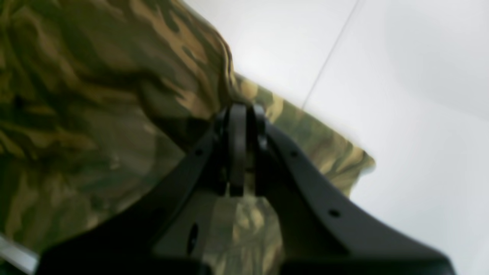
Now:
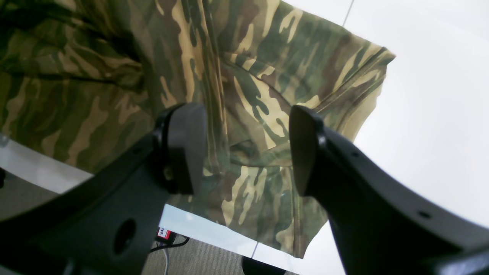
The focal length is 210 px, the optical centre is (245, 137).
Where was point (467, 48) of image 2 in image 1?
[453, 121]
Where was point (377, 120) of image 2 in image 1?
hidden
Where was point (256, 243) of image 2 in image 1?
out of view
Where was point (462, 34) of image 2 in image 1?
[452, 105]
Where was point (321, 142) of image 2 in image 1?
on the gripper
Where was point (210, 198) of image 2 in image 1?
out of view
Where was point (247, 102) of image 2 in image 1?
hidden
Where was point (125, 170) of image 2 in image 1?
on the gripper
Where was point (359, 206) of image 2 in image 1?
on the gripper
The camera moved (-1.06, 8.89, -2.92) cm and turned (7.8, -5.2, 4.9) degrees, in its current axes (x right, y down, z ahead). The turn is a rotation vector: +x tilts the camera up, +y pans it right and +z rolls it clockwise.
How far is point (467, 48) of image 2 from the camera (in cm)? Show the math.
Same point in image 1: (453, 121)
Lens distortion: too large to triangulate
Estimated depth ≈ 22.4 cm
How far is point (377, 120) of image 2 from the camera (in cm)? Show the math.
Same point in image 1: hidden, so can't triangulate
Estimated depth ≈ 22.2 cm
